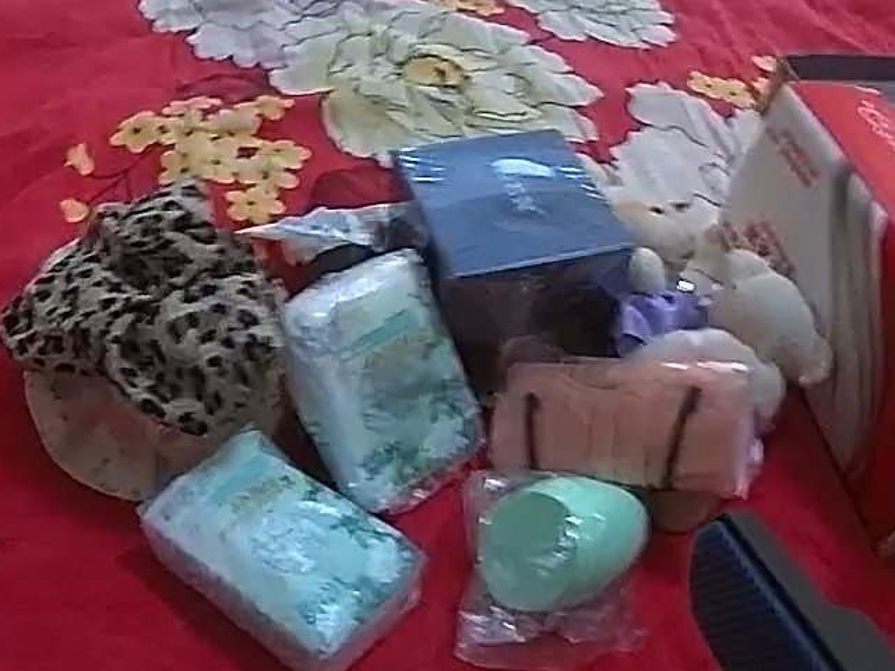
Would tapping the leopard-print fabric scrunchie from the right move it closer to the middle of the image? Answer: No.
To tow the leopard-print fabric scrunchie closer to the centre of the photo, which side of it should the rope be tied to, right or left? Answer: Right.
